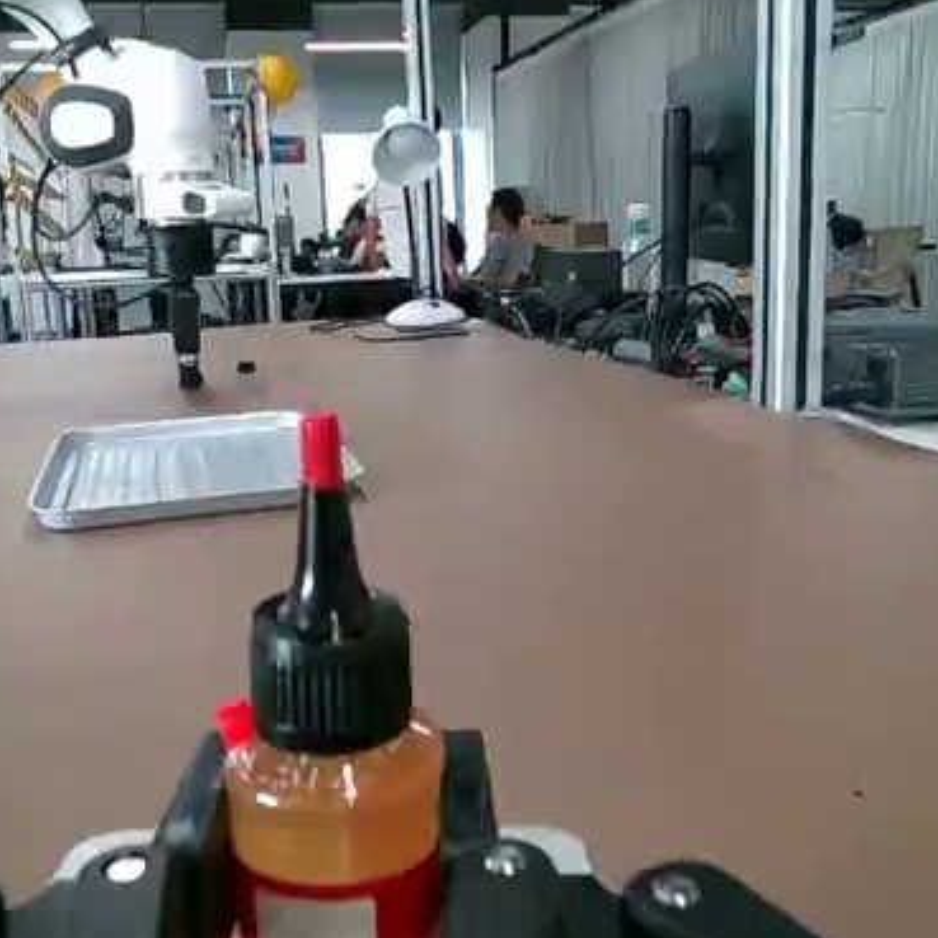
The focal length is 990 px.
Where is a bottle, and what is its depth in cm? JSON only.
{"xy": [334, 779], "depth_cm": 12.3}
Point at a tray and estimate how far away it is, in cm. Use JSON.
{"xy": [186, 466], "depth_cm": 68.7}
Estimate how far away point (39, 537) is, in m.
0.546
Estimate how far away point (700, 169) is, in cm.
150.6
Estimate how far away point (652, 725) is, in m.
0.309
